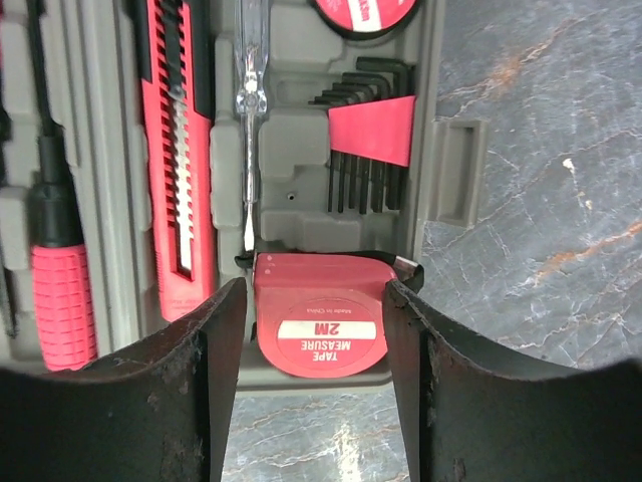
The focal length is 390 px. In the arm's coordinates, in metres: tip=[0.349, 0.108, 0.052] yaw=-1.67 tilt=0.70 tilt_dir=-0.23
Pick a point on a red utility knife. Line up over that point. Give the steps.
Red utility knife: pixel (173, 29)
Where the gripper would land: (313, 288)
Offset right in the image ≈ -0.049 m
Offset up in the image ≈ 0.095 m
Image right, in the arm's axes = (cos(yaw), sin(yaw)) = (cos(-1.67), sin(-1.67)) = (-0.099, -0.995)
Image up, in the arm's axes = (-sin(yaw), cos(yaw)) = (0.995, -0.099)
Move = offset right × image right + offset up × image up = -0.049 × (-0.099, -0.995) + 0.095 × (0.995, -0.099) = (0.099, 0.039) m
Goal = tip + move = (0.349, 0.108) + (0.099, 0.039) = (0.448, 0.147) m
Distance to move = √(0.099² + 0.039²) = 0.106 m
Already lined up (within 0.02 m)? 0.106 ≥ 0.02, so no
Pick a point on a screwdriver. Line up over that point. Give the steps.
Screwdriver: pixel (58, 255)
Where the gripper would land: (313, 288)
Offset right in the image ≈ -0.097 m
Offset up in the image ≈ 0.013 m
Image right, in the arm's axes = (cos(yaw), sin(yaw)) = (cos(-1.67), sin(-1.67)) = (-0.099, -0.995)
Image up, in the arm's axes = (-sin(yaw), cos(yaw)) = (0.995, -0.099)
Move = offset right × image right + offset up × image up = -0.097 × (-0.099, -0.995) + 0.013 × (0.995, -0.099) = (0.023, 0.095) m
Goal = tip + move = (0.349, 0.108) + (0.023, 0.095) = (0.372, 0.203) m
Distance to move = √(0.023² + 0.095²) = 0.098 m
Already lined up (within 0.02 m)? 0.098 ≥ 0.02, so no
